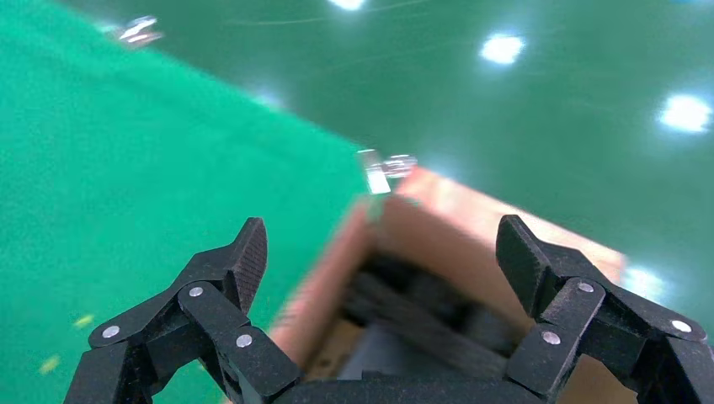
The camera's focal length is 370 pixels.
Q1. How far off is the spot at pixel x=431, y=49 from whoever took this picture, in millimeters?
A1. I'd estimate 545mm.

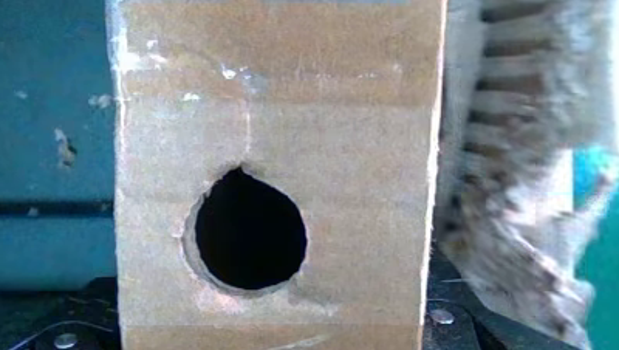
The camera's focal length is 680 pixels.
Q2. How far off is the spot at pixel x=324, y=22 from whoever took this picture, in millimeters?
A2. I'd estimate 98mm.

